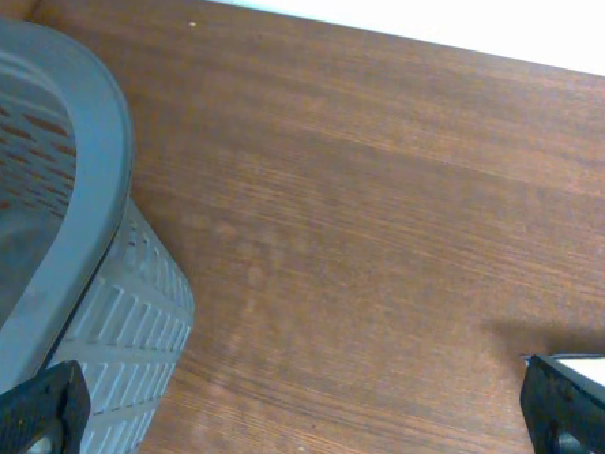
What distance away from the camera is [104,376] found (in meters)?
0.226

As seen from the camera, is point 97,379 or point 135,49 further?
point 135,49

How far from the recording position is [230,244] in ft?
1.451

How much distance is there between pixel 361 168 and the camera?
46.2 centimetres

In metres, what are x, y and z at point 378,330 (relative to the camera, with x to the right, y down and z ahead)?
(0.069, 0.095, 0.404)

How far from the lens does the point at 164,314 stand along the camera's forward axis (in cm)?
30.3

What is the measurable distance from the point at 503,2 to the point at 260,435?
1.568 ft

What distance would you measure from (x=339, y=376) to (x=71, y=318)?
29.1cm

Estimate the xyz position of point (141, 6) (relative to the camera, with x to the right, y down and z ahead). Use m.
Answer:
(-0.205, -0.280, 0.561)

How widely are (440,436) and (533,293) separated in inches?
6.12

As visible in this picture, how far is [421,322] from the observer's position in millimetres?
404

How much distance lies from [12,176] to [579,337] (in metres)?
0.495

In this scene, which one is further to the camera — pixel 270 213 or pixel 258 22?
pixel 258 22

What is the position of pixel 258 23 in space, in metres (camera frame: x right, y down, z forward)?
(-0.054, -0.247, 0.537)

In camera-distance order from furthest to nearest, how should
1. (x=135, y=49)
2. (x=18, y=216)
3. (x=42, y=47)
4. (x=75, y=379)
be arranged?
(x=135, y=49) > (x=18, y=216) > (x=42, y=47) > (x=75, y=379)

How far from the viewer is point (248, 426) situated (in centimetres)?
38.4

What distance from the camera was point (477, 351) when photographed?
0.392m

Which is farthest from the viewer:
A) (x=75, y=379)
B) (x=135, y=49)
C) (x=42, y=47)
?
(x=135, y=49)

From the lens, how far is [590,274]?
0.409 m

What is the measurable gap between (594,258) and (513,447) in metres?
0.192

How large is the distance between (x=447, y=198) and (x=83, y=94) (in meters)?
0.363

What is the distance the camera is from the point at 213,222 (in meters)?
0.452
